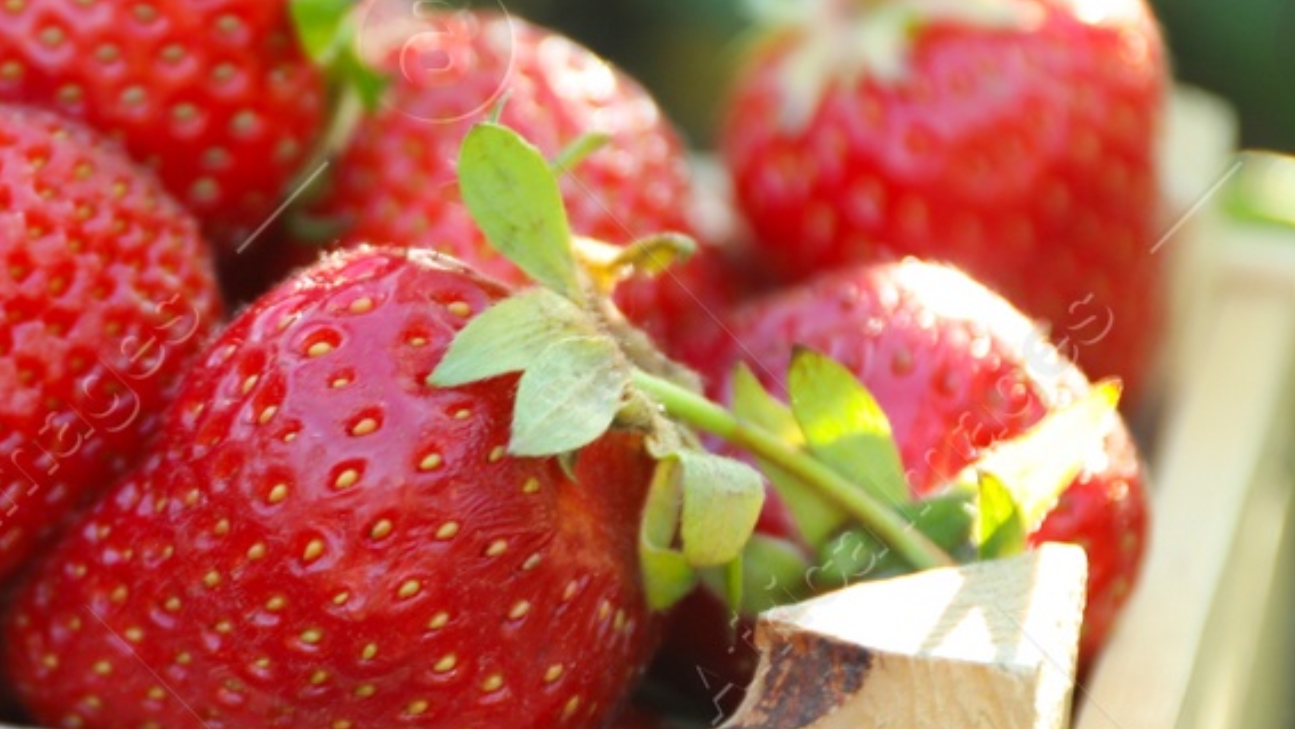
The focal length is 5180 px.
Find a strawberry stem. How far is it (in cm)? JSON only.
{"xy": [795, 467], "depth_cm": 29.3}
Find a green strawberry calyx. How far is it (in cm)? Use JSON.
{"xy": [759, 423], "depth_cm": 29.6}
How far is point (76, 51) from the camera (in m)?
0.32
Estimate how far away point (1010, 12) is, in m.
0.33
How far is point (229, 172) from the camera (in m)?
0.32
